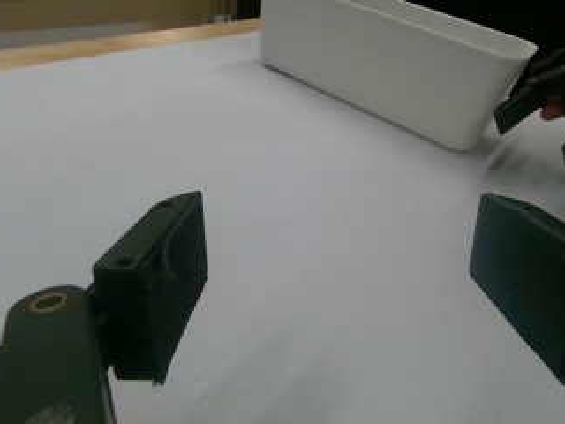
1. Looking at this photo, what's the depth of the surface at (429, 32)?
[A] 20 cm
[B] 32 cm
B
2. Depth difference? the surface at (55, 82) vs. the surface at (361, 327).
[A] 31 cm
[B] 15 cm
B
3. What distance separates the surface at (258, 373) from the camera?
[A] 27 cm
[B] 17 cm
B
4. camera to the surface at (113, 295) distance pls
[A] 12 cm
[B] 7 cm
B
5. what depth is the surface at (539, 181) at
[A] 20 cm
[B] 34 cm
B
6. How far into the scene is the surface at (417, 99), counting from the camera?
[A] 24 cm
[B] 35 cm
B
